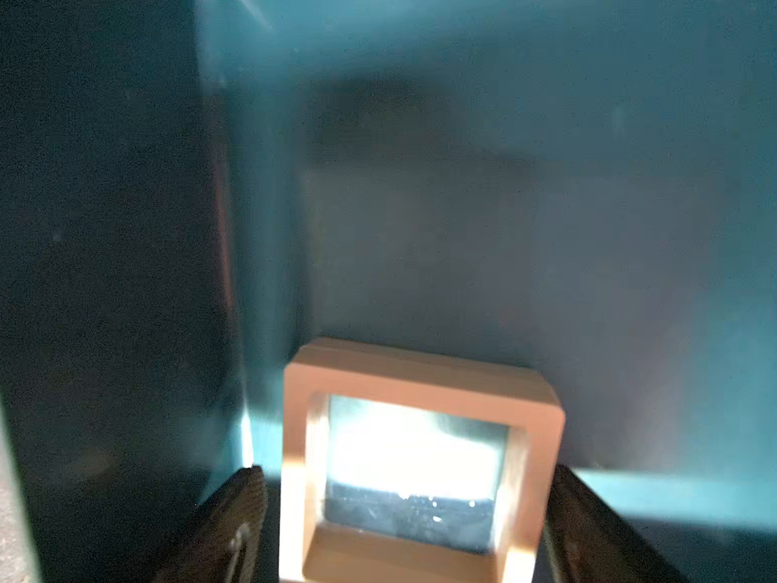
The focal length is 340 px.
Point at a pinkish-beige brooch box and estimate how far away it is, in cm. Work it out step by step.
Pixel: (416, 375)
Edges: (282, 469), (553, 476)
Apparent size = √((553 - 282)² + (476 - 469)²) = 271 px
Physical size ≈ 7.1 cm
Depth = focal length × physical size / apparent size = 340 × 7.1 / 271 = 8.9 cm
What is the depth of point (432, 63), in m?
0.09
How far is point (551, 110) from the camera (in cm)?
8.7
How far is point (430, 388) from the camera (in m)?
0.08
